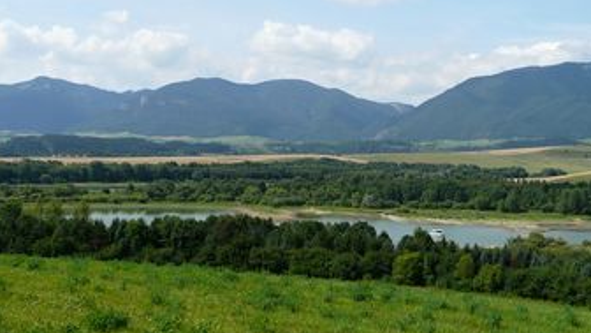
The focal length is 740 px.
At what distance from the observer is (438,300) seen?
23194mm

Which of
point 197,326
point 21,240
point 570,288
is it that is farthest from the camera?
point 21,240

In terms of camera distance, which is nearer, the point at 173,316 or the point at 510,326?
the point at 173,316

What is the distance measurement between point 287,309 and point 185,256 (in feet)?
143

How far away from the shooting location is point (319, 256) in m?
55.8

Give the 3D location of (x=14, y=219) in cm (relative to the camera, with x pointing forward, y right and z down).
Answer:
(7277, -2588, 494)

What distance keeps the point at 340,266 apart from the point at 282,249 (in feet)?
17.5

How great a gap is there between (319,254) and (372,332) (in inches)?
1576

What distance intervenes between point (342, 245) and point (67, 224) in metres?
25.2

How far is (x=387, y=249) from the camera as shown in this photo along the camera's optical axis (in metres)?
69.2

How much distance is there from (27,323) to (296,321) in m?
5.69

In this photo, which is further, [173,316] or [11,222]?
[11,222]

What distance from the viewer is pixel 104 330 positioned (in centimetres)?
1478

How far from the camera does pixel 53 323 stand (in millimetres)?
14644

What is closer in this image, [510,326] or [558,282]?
[510,326]

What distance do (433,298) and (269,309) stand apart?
7233 millimetres

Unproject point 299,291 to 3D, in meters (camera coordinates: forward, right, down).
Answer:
(22.04, 0.16, 3.71)

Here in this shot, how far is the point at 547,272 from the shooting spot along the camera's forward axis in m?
56.2

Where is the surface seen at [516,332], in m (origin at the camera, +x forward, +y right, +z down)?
(19.02, 5.84, 4.40)

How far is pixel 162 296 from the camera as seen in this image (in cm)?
1848

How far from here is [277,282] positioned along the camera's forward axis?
2418 cm

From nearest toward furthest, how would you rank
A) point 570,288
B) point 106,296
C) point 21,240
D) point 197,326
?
point 197,326
point 106,296
point 570,288
point 21,240

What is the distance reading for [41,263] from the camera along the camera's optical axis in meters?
24.0
